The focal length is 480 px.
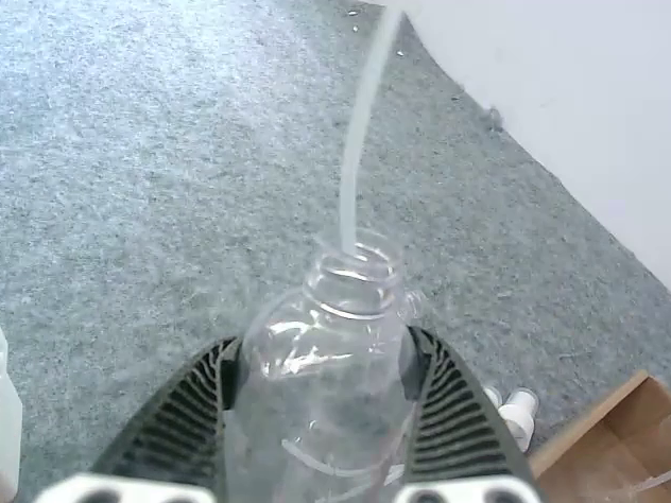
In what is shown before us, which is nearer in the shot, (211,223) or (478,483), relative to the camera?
(478,483)

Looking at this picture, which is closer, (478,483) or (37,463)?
(478,483)

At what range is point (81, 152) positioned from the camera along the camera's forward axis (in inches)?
12.56

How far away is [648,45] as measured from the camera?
1.261 feet

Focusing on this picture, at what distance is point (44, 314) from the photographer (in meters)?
0.25

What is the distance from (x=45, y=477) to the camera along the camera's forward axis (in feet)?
0.68

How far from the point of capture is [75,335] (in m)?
0.25

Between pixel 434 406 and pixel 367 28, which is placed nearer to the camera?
pixel 434 406

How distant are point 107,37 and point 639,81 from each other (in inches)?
17.45

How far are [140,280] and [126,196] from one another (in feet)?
0.21

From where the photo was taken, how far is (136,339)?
0.25 m

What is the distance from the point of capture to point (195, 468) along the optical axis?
8.3 centimetres

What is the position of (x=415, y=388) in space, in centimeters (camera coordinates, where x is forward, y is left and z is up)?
(11.3, -1.9, -3.2)

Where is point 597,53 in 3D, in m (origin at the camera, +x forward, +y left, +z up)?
(0.419, -0.231, 0.175)

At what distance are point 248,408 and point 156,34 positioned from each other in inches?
15.58

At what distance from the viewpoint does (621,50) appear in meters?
0.40

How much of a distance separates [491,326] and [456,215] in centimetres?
9.9

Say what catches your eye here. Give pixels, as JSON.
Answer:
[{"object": "clear bottle", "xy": [321, 411]}]
